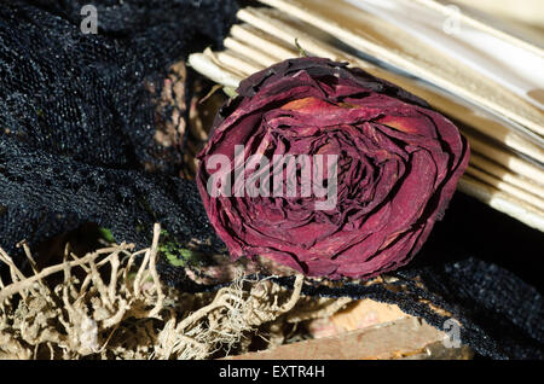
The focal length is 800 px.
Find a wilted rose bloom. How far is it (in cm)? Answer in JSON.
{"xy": [362, 179], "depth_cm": 13.8}
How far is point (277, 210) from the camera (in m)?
0.142
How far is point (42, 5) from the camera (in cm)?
17.2
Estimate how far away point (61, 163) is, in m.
0.154
